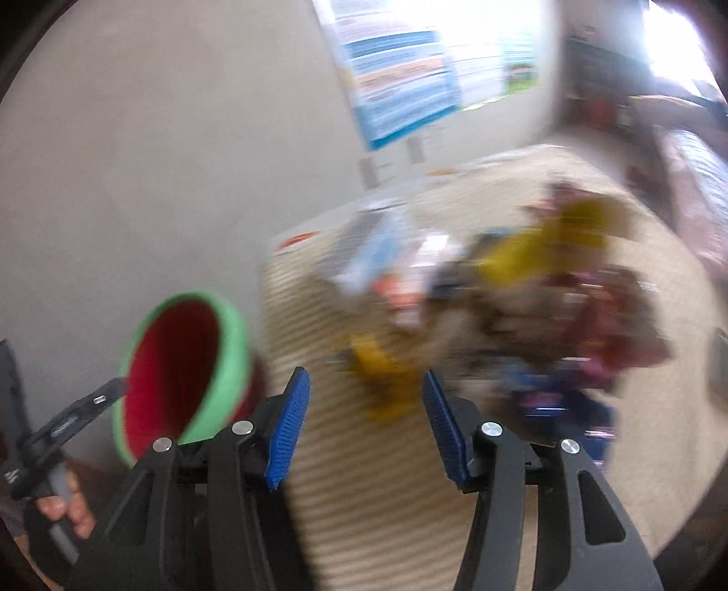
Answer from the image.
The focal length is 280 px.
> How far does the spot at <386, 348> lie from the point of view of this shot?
0.218 m
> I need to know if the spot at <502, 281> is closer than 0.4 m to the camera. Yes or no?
yes
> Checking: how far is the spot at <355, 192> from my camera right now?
0.635 m
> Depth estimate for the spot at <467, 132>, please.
0.773 m
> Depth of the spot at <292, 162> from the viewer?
0.496 m
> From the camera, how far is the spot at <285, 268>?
0.318 m
